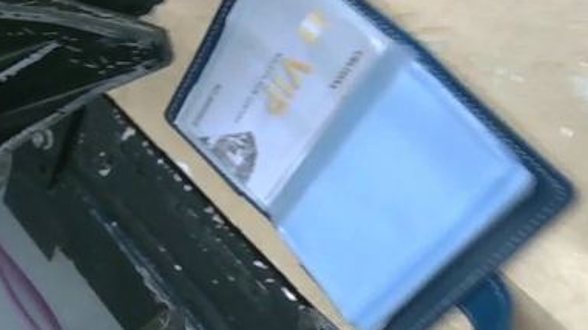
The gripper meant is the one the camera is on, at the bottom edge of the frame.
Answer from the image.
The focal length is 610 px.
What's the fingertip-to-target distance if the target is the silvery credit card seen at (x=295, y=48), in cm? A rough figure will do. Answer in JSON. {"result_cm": 14}
